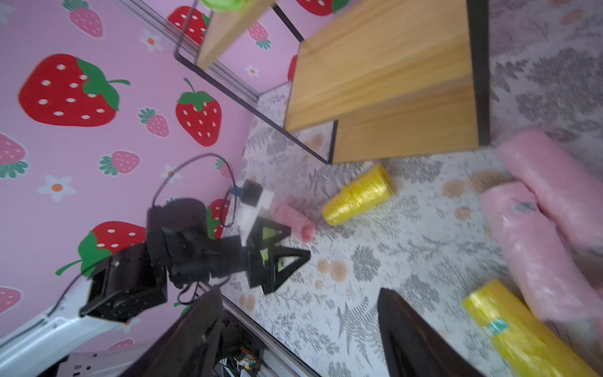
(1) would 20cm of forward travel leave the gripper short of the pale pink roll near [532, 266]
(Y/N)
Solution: N
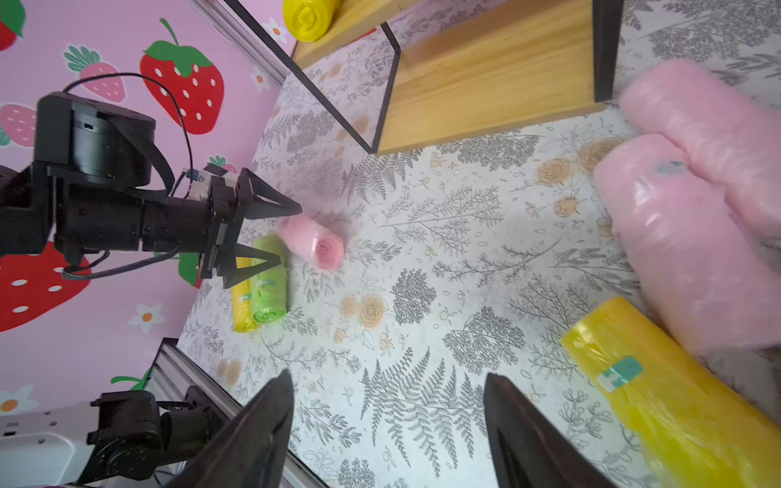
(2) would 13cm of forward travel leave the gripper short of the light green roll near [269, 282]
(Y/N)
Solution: Y
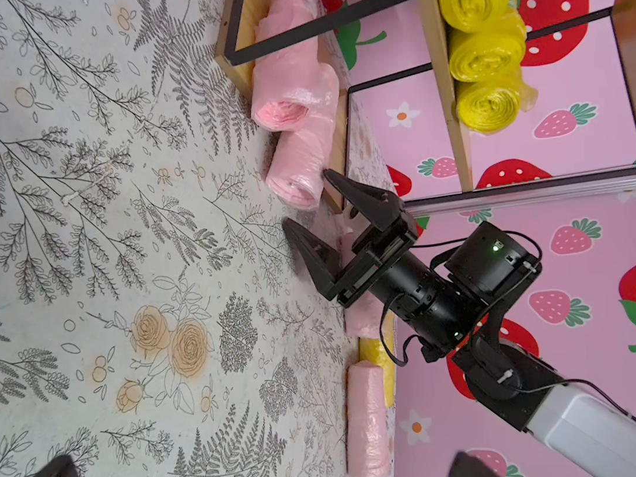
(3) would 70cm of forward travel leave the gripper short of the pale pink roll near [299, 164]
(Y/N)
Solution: N
